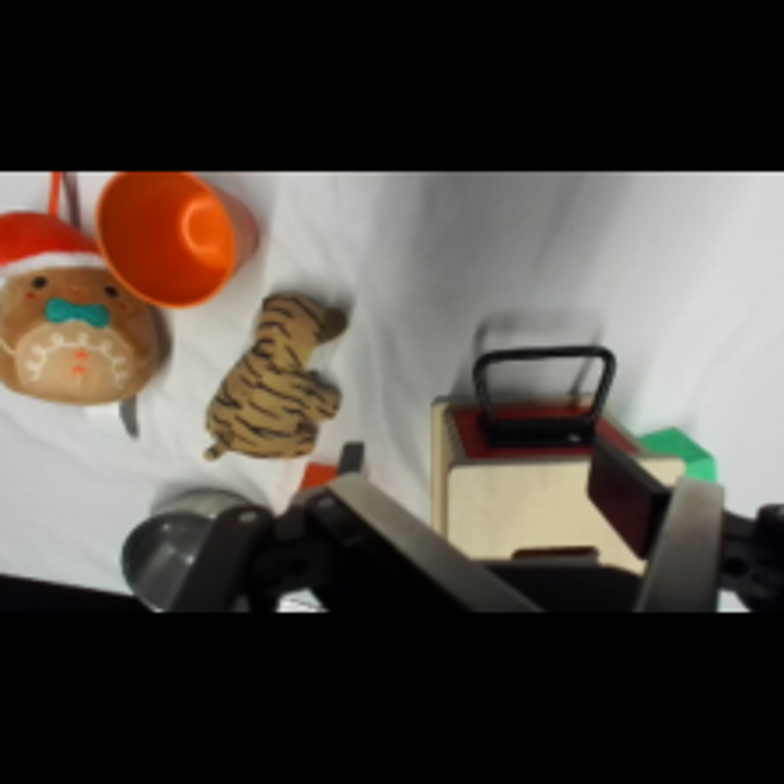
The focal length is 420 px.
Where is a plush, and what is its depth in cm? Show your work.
Pixel: (271, 407)
Opposite edges: (248, 456), (328, 308)
Size in the image = sqrt((328 - 248)^2 + (456 - 308)^2) = 168 px
True size: about 12.2 cm
Distance from the camera = focal length * true size / size in the image = 420 * 12.2 / 168 = 30.5 cm
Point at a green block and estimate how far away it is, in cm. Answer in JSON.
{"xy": [698, 460], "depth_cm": 33.6}
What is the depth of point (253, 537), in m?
0.095
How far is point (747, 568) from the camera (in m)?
0.101
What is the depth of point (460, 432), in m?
0.319
